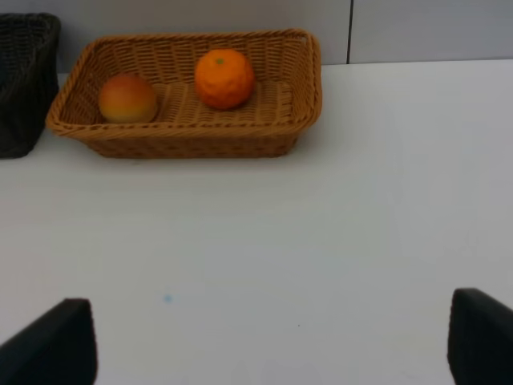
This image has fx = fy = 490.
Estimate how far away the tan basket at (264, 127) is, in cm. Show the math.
Actual size ≈ 28.6 cm
Edge pixels: (54, 101), (320, 91)
Size in the image = √((320 − 54)² + (101 − 91)²) = 266 px
Distance from the camera = focal length × actual size ÷ size in the image = 490 × 28.6 ÷ 266 = 52.7 cm
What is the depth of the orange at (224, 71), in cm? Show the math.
Actual size ≈ 6.8 cm
Edge pixels: (224, 49), (224, 108)
Size in the image = 108 − 49 = 59 px
Distance from the camera = focal length × actual size ÷ size in the image = 490 × 6.8 ÷ 59 = 56.5 cm
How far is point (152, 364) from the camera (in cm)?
39.9
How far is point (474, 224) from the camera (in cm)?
47.0
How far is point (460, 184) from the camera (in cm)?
50.5
